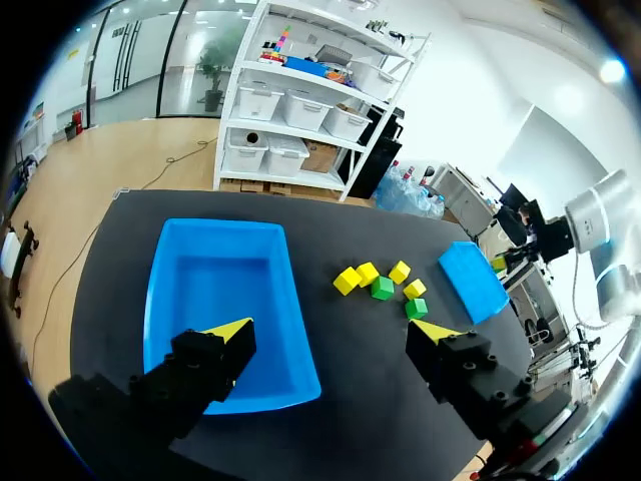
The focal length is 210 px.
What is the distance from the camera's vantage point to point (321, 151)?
1599mm

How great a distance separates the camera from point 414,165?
2.292 m

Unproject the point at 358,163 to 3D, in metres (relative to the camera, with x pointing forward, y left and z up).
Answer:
(1.658, -0.230, 0.677)

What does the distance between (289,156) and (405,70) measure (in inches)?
51.12

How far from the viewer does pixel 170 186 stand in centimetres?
118.0

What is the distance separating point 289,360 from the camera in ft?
0.717

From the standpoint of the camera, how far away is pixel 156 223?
0.883ft

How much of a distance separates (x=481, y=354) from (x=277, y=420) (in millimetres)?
233

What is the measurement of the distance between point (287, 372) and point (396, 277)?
27.8 cm

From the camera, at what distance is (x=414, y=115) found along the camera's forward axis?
178.3cm

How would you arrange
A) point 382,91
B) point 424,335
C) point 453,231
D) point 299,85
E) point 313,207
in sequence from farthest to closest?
1. point 299,85
2. point 382,91
3. point 453,231
4. point 313,207
5. point 424,335

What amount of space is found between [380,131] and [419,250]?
4.146ft

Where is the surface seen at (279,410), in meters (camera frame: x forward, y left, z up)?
(0.188, 0.060, -0.196)

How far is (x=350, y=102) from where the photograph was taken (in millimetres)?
1588

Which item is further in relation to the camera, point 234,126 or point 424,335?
point 234,126

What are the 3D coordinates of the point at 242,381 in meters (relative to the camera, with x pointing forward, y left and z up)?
(0.196, 0.103, -0.161)

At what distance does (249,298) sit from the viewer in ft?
0.894

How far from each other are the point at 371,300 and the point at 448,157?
9.021ft

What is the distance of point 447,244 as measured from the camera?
65.2cm

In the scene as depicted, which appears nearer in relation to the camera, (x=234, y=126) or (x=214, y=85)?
(x=234, y=126)

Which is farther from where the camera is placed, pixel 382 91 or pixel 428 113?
pixel 428 113

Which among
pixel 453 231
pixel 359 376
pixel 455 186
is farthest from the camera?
pixel 455 186

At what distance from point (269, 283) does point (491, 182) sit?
3.674 meters
